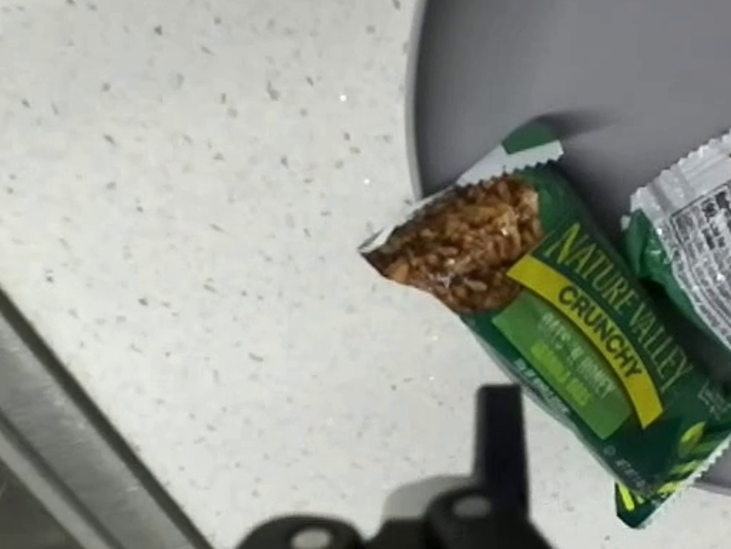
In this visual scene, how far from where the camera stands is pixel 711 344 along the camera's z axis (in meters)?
0.284

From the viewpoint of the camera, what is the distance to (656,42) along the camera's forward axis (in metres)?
0.251

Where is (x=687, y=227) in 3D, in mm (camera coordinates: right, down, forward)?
(84, -13, 266)

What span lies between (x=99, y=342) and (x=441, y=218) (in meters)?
0.130

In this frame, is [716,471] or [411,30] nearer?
[411,30]

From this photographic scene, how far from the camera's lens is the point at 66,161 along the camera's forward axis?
0.977ft

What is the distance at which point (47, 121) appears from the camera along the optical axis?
29.1cm

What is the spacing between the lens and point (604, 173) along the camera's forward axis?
27.3cm

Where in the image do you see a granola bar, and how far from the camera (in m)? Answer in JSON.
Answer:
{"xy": [580, 328], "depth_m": 0.271}

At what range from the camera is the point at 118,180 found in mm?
299

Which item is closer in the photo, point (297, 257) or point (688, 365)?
point (688, 365)

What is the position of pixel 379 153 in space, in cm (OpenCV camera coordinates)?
(0.4, -3.2, 28.4)

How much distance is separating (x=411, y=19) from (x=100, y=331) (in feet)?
0.463

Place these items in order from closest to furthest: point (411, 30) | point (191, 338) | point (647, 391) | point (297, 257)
1. point (411, 30)
2. point (647, 391)
3. point (297, 257)
4. point (191, 338)

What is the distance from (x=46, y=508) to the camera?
0.384 metres

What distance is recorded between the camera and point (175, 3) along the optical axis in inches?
10.51

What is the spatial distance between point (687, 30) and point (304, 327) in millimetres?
142

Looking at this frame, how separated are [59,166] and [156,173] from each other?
26mm
